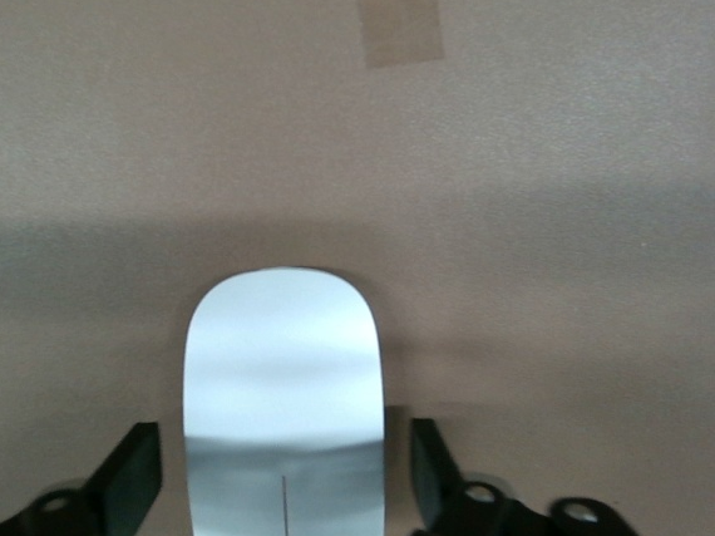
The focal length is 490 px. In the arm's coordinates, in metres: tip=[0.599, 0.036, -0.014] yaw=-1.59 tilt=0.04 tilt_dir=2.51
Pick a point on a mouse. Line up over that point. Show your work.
Mouse: pixel (284, 373)
Spot straight below the gripper: (287, 435)
Error right in the image ≈ 0.001 m
Error up in the image ≈ 0.029 m
Image right, in the arm's axes = (cos(yaw), sin(yaw)) = (cos(-1.59), sin(-1.59)) = (-0.019, -1.000)
Image up, in the arm's axes = (-sin(yaw), cos(yaw)) = (1.000, -0.019)
Move = error right * image right + error up * image up = 0.001 * (-0.019, -1.000) + 0.029 * (1.000, -0.019) = (0.029, -0.002) m
New position = tip + move = (0.599, 0.036) + (0.029, -0.002) = (0.628, 0.034) m
Length of the move = sqrt(0.029^2 + (-0.002)^2) = 0.029 m
Lined up already (within 0.02 m)? 0.029 >= 0.02, so no
